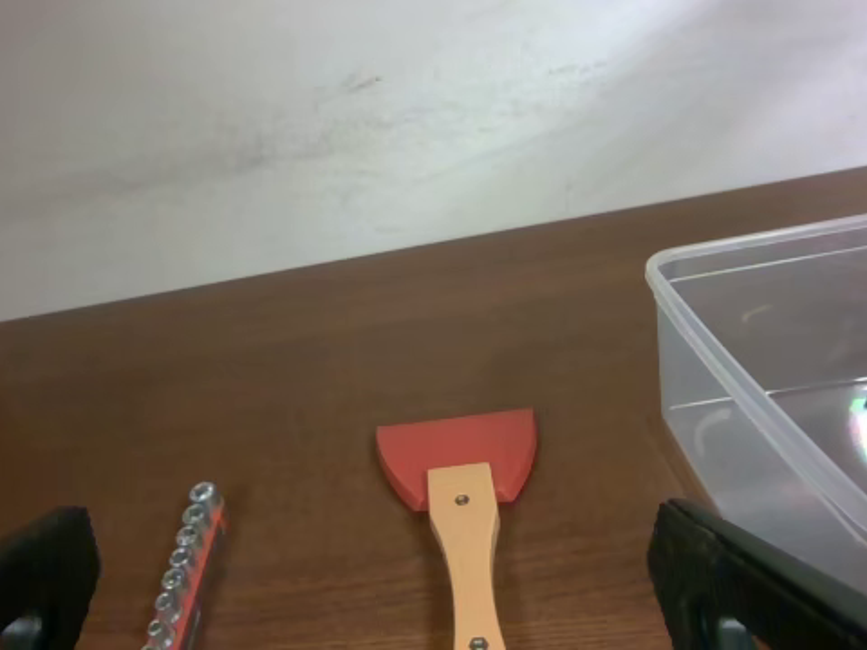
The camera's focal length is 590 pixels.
For the orange-bladed scraper, what's the left/right correction for the gripper in metres? Roughly is fine.
right: 0.05
from the fingertips, is the container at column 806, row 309 under 0.76 metres away
(yes/no)
Yes.
Determine the axial distance between the fingertips and the orange-bladed scraper. (in metres) Roughly is fine. Number only.
0.19
